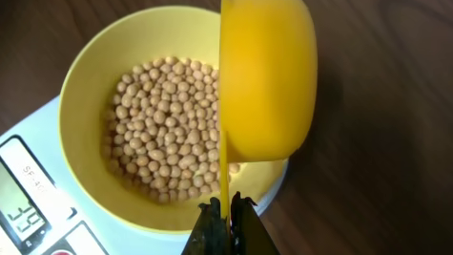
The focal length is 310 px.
the bright yellow plastic scoop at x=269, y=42 depth along approach from fingertips ... 0.023 m
the bowl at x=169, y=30 forward offset from the fingertips along the approach axis ... 0.115 m
lateral gap from the fingertips to the bowl ... 0.029 m to the left
the bright yellow plastic scoop vert. offset from the gripper's centerline, wrist cam ... 0.053 m up
claw alignment to the scale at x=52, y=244 ... 0.105 m to the left, then 0.082 m down
Aim at the bowl image vertical direction ... up
